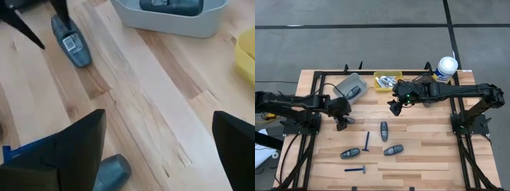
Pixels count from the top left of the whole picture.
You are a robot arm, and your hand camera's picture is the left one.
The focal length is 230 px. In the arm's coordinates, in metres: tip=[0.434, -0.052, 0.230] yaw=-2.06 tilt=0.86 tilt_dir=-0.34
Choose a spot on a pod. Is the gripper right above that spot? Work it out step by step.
Pod: pixel (71, 41)
Where the gripper would land: (174, 175)
Error right in the picture ≈ -0.162 m
Error up in the picture ≈ 0.214 m
Picture right, in the arm's axes = (cos(yaw), sin(yaw)) = (cos(-2.06), sin(-2.06)) = (-0.470, -0.883)
Picture up, in the arm's axes = (-sin(yaw), cos(yaw)) = (0.883, -0.470)
Move = error right * picture right + error up * picture up = -0.162 * (-0.470, -0.883) + 0.214 * (0.883, -0.470) = (0.265, 0.042) m
Goal = tip + move = (0.434, -0.052) + (0.265, 0.042) = (0.699, -0.010) m
Distance to move = sqrt(0.265^2 + 0.042^2) = 0.268 m
Lined up (within 0.02 m)? 0.268 >= 0.02, so no
